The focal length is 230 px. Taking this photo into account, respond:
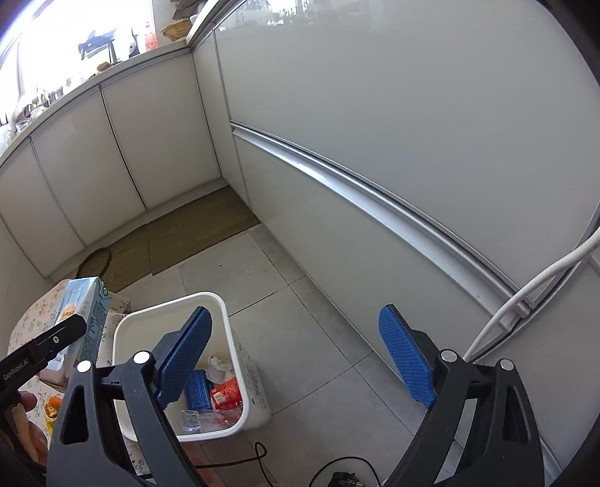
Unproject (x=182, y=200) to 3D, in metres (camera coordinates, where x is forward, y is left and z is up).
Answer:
(1.024, 0.553, 0.234)

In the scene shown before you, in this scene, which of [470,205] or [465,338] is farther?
[465,338]

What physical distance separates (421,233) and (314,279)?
1.193ft

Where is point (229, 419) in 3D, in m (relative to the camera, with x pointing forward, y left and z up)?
(0.342, 0.126, -0.331)

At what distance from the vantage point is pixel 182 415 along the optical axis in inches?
14.09

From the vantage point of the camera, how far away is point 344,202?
30.0cm

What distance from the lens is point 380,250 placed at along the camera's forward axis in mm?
277

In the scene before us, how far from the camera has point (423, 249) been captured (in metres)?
0.207

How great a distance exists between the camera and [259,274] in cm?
70.6

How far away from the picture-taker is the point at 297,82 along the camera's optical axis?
25.6 cm

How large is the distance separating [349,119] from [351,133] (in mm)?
17

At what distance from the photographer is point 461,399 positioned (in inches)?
1.77

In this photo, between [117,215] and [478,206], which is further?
[117,215]

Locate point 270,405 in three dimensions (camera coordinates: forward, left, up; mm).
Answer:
(431, 56, -355)

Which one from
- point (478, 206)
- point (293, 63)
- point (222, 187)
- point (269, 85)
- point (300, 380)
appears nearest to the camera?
point (478, 206)

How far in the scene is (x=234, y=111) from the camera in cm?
51.0

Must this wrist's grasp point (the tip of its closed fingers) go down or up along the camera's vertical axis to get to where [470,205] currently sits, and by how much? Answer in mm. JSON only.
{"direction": "up", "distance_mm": 70}

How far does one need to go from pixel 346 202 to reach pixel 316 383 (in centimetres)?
40.3

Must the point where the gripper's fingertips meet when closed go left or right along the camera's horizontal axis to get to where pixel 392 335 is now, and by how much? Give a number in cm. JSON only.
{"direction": "right", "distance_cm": 4.3}

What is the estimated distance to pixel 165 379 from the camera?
0.200ft

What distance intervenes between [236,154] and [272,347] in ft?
1.844

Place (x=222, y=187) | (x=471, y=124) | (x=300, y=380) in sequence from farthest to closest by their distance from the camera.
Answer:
(x=222, y=187)
(x=300, y=380)
(x=471, y=124)

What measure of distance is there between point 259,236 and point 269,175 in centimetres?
35.9

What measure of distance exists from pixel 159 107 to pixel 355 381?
1.140m

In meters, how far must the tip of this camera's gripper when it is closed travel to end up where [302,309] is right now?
0.492

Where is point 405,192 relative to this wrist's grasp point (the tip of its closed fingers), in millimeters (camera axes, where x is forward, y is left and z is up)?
(73, -106, 90)

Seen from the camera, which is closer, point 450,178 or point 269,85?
point 450,178
